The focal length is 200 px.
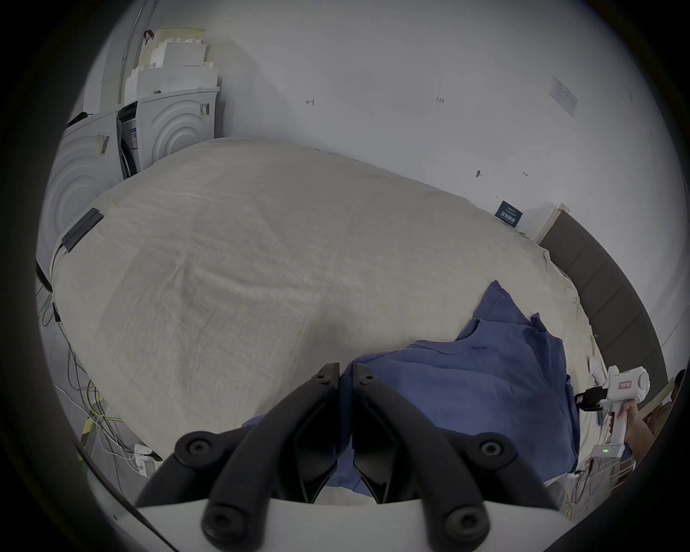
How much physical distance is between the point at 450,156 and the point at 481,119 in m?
0.283

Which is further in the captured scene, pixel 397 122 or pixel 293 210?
pixel 397 122

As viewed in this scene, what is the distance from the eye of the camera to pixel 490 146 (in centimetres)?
74.1

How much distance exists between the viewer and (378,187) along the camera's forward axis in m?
0.655

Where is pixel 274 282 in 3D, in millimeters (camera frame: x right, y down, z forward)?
(-103, 8, 281)

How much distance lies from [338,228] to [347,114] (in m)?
0.865

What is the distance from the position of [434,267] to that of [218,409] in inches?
16.87

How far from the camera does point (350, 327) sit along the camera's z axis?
264 millimetres

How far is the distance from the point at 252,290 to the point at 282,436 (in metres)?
0.241

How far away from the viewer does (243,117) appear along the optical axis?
3.009ft

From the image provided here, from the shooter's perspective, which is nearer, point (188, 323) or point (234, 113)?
point (188, 323)

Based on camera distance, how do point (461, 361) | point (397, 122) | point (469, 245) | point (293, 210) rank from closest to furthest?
point (461, 361) → point (293, 210) → point (469, 245) → point (397, 122)

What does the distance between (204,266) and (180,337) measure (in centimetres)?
12.1

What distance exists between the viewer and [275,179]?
51.7cm

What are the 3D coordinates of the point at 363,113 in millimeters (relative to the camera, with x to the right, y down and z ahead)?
(91, -835, 823)

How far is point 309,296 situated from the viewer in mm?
280

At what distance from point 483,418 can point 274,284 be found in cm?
35.8

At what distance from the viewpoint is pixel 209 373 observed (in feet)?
0.572

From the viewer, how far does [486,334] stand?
29.2 cm

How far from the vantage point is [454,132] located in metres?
0.764

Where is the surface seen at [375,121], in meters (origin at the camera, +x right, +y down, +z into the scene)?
(0.151, -0.796, 0.839)

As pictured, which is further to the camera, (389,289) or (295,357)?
(389,289)

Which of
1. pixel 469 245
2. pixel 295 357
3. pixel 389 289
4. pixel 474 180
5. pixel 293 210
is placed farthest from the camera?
pixel 474 180
